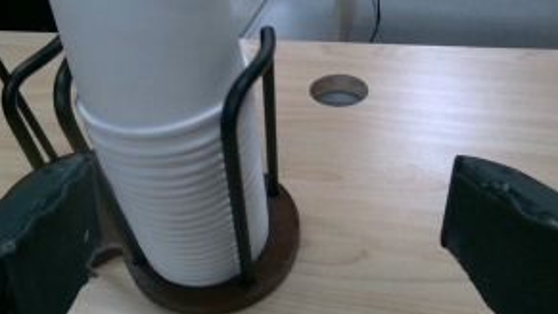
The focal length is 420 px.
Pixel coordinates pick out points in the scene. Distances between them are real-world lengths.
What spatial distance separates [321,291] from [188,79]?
14.0 cm

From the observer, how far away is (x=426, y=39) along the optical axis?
176.2 centimetres

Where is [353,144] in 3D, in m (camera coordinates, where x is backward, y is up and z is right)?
(-0.316, 0.009, 0.054)

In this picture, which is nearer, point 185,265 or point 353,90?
point 185,265

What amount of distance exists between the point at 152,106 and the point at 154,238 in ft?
0.253

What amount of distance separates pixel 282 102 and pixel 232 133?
206 mm

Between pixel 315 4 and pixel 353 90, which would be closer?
pixel 353 90

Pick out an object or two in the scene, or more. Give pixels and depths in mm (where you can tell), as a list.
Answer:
- cup holder [217, 301]: 215 mm
- dark wire holder [254, 133]

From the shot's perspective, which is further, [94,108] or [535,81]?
[535,81]

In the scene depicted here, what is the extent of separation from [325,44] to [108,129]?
309 mm

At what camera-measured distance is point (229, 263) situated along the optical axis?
218 mm

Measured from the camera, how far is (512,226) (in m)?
0.077

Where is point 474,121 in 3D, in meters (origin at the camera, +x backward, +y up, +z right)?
(-0.328, 0.027, 0.145)

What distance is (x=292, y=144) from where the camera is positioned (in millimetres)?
319

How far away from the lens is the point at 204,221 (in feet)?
0.643

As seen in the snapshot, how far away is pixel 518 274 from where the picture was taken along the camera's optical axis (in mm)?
76

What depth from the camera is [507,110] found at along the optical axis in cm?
33.6

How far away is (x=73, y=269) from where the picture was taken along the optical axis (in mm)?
77
